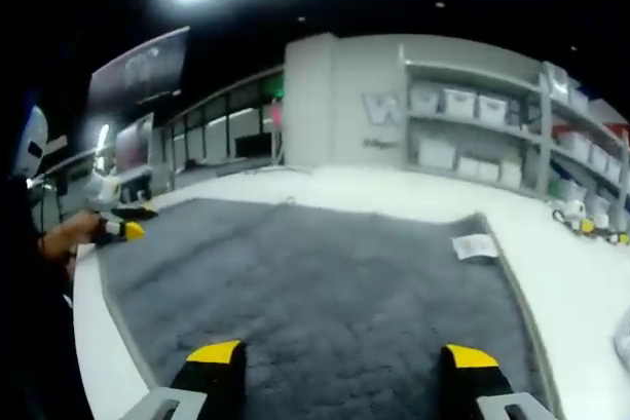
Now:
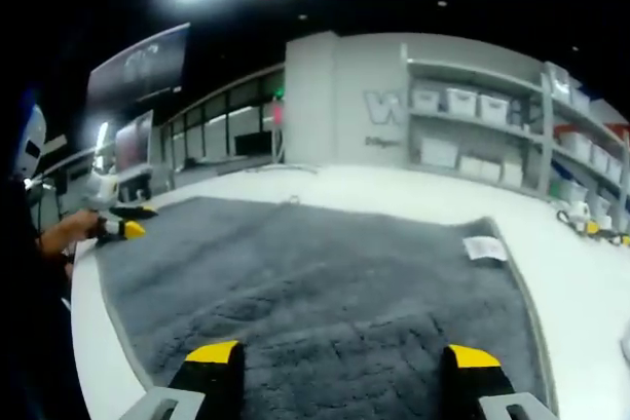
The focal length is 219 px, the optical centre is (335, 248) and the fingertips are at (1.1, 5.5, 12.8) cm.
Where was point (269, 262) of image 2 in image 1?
[265, 261]
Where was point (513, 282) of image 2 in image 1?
[504, 279]
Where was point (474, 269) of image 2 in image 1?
[465, 266]
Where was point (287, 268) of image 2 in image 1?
[282, 267]
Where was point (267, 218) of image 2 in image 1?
[264, 218]
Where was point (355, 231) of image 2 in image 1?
[347, 231]
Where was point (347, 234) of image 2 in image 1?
[341, 234]
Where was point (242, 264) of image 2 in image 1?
[239, 263]
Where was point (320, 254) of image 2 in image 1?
[313, 253]
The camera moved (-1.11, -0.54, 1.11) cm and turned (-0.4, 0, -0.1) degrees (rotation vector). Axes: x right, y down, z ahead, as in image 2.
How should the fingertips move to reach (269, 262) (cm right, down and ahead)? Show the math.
In image 1: (265, 261)
Lens distortion: small
Without the rotation = (265, 261) rotated by (0.4, 0, 0.1) degrees = (265, 259)
Parallax in x = 265 − 269 = -4 px, too small to triangulate
Depth by eye ≈ 20.6 cm
Right of the camera ≈ -6.4 cm
Down from the camera ≈ 1.3 cm
Offset = (right, down, depth) − fingertips = (-6.4, 1.3, 20.6) − (1.1, 5.5, 12.8) = (-7.5, -4.2, 7.8) cm
Between the fingers? no
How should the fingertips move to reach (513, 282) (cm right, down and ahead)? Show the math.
In image 1: (504, 279)
Lens distortion: too large to triangulate
Depth by eye ≈ 14.5 cm
Right of the camera ≈ 15.7 cm
Down from the camera ≈ 3.0 cm
Offset = (right, down, depth) − fingertips = (15.7, 3.0, 14.5) − (1.1, 5.5, 12.8) = (14.6, -2.5, 1.7) cm
Between the fingers? no
